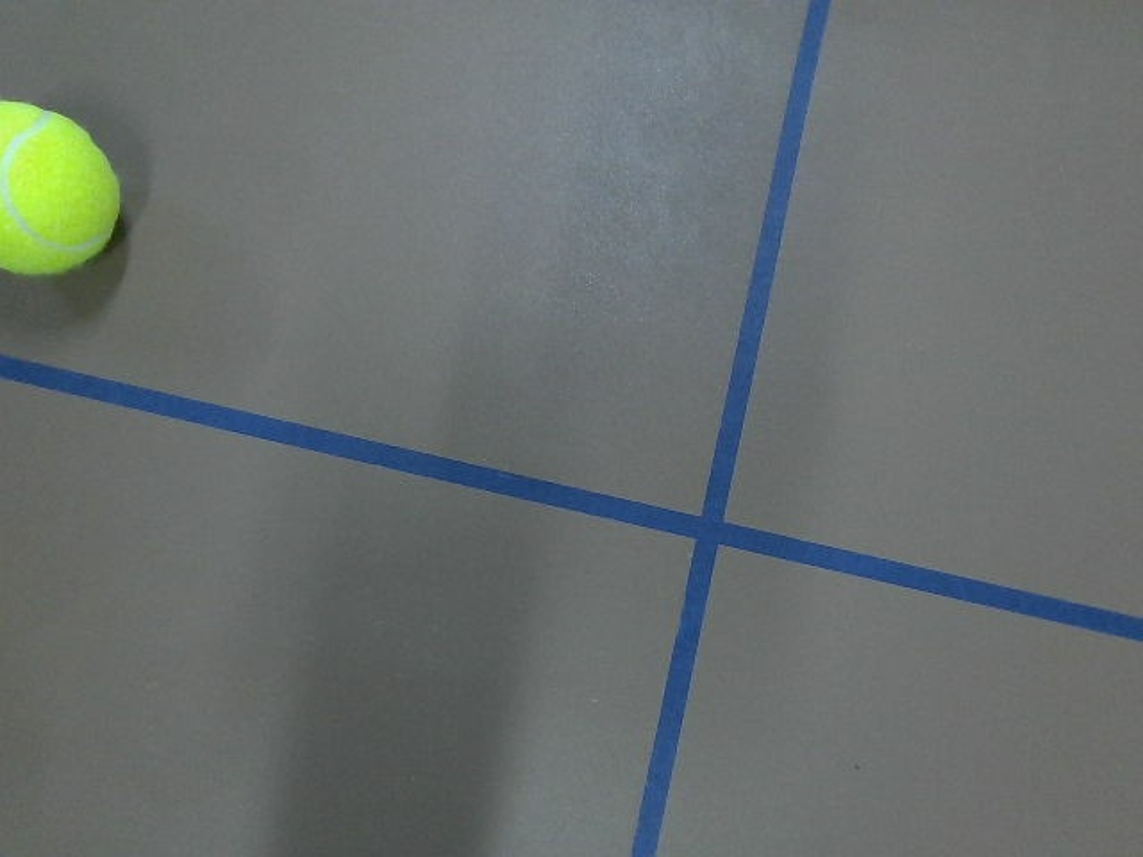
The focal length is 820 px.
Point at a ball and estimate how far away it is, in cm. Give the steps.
Location: (52, 188)
Edges: (61, 115), (61, 274)
Apparent span = 274 - 115 = 159 px
Actual span ≈ 6.3 cm
Depth = focal length · actual span / apparent span = 820 · 6.3 / 159 = 32.5 cm
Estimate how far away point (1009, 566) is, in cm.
36.7
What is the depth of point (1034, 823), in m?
0.351
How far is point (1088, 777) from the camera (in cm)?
35.5
